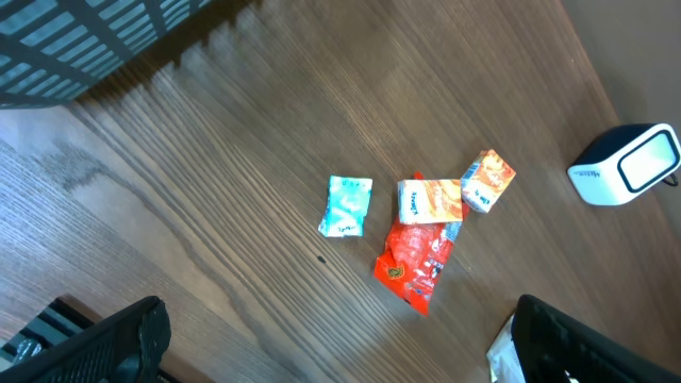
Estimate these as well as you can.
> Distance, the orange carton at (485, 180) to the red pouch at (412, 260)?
5.9 inches
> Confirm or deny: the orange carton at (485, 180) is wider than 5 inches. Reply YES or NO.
NO
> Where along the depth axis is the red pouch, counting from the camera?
17.0 inches
